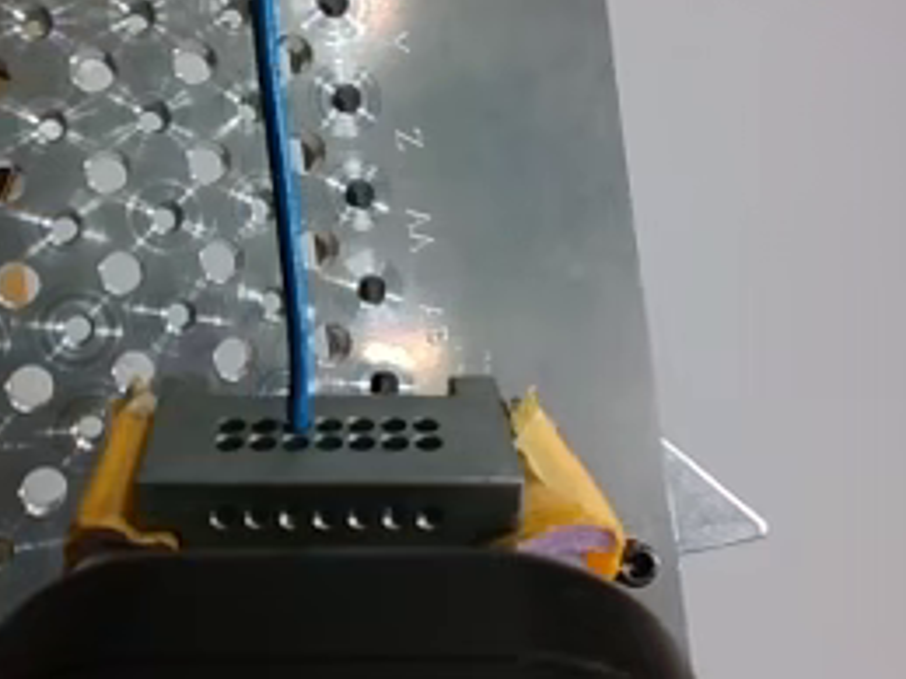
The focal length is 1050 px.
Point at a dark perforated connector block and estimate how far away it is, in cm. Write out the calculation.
Pixel: (397, 477)
Endpoints: (145, 462), (519, 462)
Size in pixels = 519 - 145 = 374 px
Physical size ≈ 4.0 cm
Distance from the camera = focal length * physical size / size in pixels = 1050 * 4.0 / 374 = 11.2 cm
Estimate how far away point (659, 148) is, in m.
0.260
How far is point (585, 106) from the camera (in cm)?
23.1
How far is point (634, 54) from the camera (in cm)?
25.8
